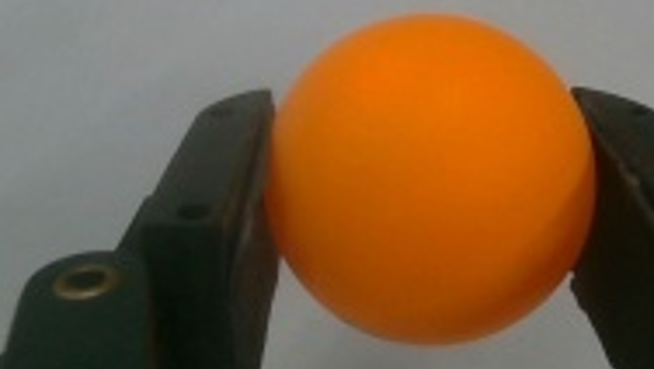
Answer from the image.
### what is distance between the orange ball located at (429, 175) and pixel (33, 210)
About 4.8 inches.

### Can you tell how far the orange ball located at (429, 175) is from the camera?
About 2.7 inches.

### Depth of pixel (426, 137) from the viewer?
About 2.7 inches.

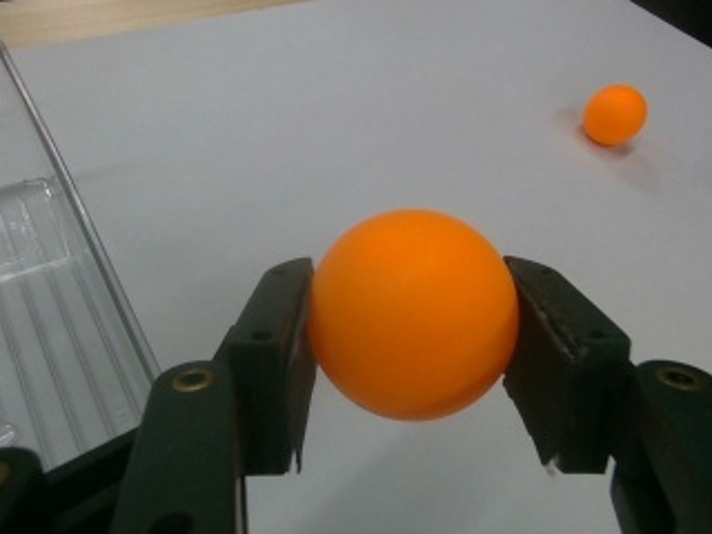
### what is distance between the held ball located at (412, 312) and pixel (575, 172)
About 11.6 inches.

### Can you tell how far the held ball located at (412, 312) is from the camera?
About 2.6 inches.

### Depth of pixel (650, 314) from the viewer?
About 10.0 inches.

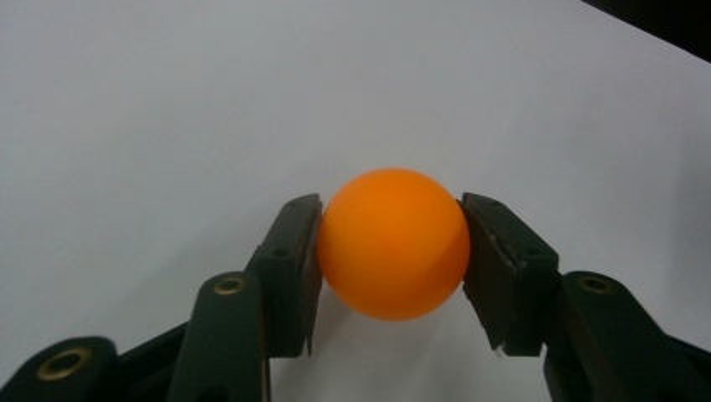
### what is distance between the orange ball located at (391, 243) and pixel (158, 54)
About 6.6 inches.

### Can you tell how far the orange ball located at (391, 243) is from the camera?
About 2.7 inches.

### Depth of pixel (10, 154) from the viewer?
About 5.3 inches.

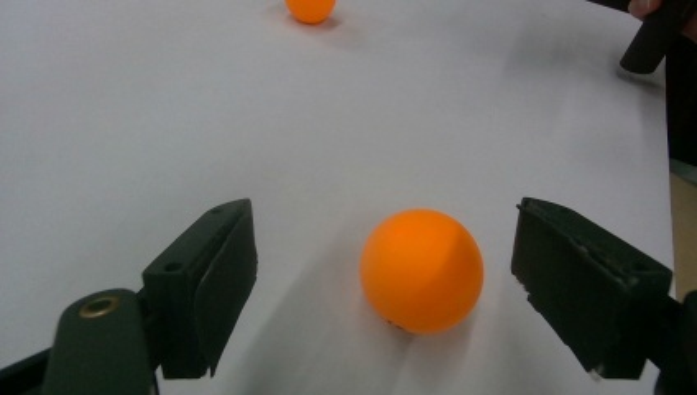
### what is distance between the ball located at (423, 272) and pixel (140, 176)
About 5.2 inches.

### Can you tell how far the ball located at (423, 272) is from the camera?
About 4.1 inches.

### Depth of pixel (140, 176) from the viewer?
About 6.3 inches.

